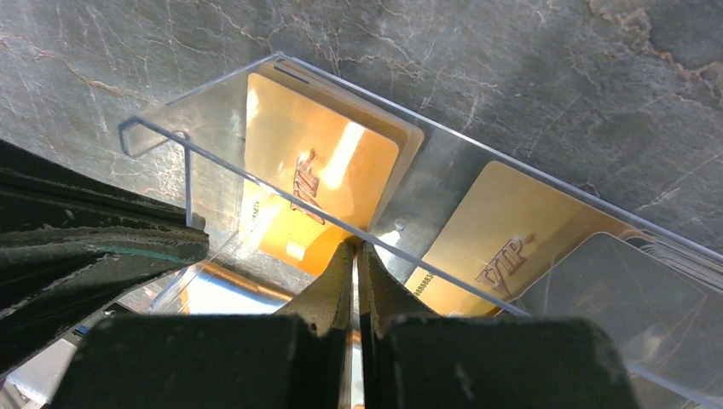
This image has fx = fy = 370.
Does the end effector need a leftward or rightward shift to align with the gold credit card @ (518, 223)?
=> right
